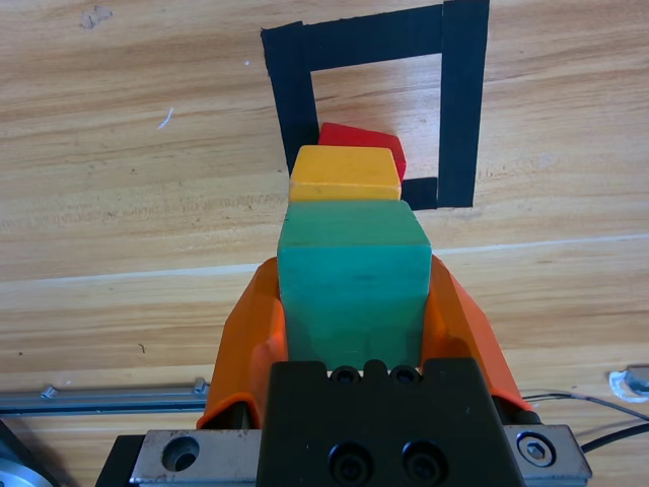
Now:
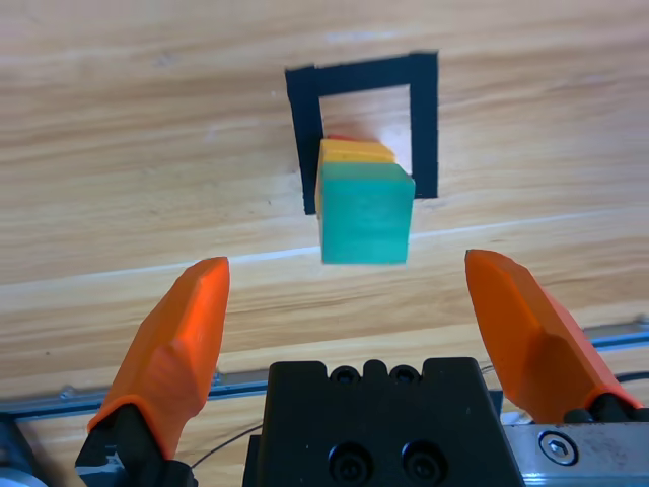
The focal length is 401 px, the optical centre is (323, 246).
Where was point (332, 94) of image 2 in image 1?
[328, 68]
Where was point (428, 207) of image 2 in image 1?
[459, 217]
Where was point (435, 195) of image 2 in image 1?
[469, 204]
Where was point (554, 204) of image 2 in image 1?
[634, 219]
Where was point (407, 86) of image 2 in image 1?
[438, 56]
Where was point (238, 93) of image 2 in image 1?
[199, 65]
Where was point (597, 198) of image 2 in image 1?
out of view
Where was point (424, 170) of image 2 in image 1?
[455, 175]
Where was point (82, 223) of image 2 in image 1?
[29, 224]
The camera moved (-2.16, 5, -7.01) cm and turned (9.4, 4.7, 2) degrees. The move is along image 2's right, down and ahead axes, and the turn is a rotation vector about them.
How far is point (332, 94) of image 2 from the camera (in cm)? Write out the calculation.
Same point in image 1: (328, 68)
Lens distortion: small
With the camera's turn undone = (328, 68) rotated by (-9.4, -4.7, -2) degrees = (291, 142)
Parallax in y = 142 - 94 = 48 px
Pixels from centre = 142 - 246 = -104 px
Depth = (focal length * move down - pixels from centre * move ahead) / parallax = (401 * 5 - (-104) * (-7.01)) / 48 = (2005 - 729.04) / 48 = 1275.96 / 48 = 26.6 cm
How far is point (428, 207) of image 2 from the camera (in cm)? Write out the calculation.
Same point in image 1: (459, 217)
Lens distortion: small
With the camera's turn undone = (459, 217) rotated by (-9.4, -4.7, -2) degrees = (423, 279)
Parallax in y = 279 - 207 = 72 px
Pixels from centre = 279 - 246 = 33 px
Depth = (focal length * move down - pixels from centre * move ahead) / parallax = (401 * 5 - 33 * (-7.01)) / 72 = (2005 - (-231.33)) / 72 = 2236.33 / 72 = 31.1 cm
